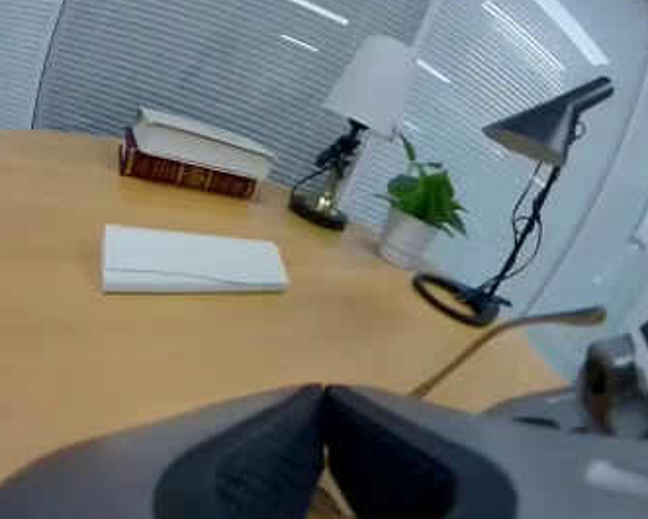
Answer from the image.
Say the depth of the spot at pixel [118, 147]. 47 centimetres.
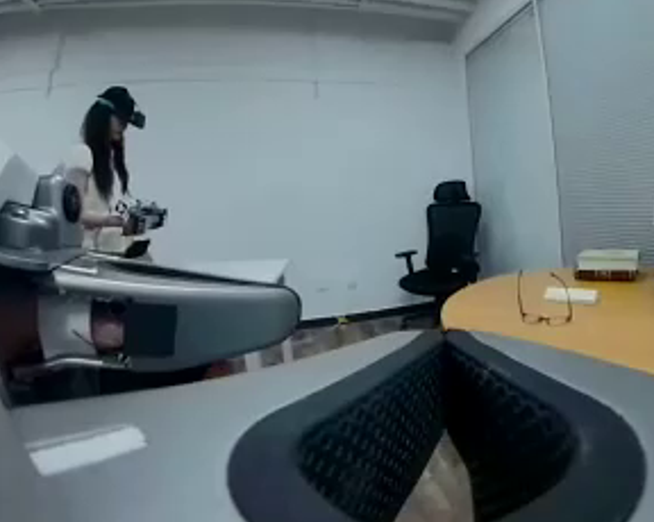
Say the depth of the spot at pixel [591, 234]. 148 centimetres.
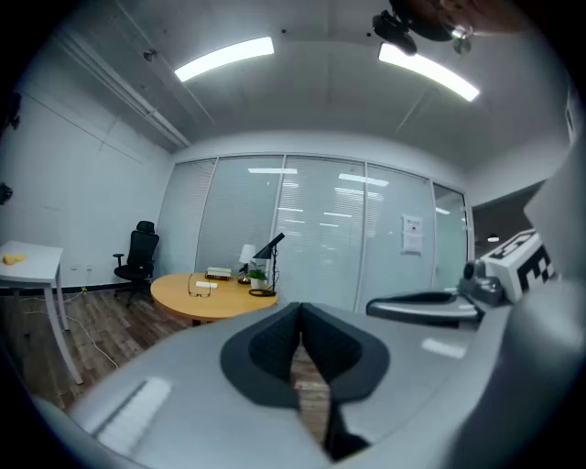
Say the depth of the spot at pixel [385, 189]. 160 centimetres.
